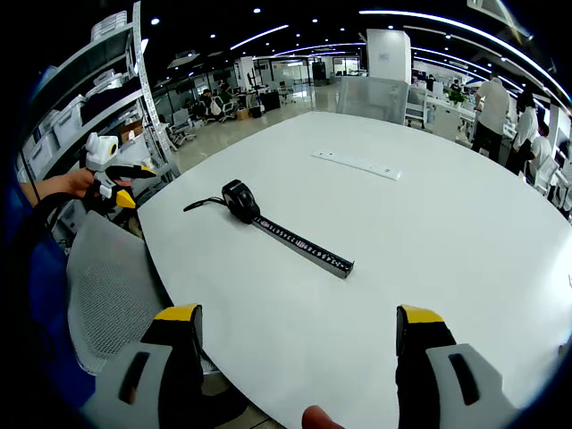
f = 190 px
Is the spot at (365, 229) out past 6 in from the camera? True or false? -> true
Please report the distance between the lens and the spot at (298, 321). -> 10.0 in
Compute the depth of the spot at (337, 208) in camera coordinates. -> 16.3 in
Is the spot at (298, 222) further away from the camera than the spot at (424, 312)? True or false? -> true
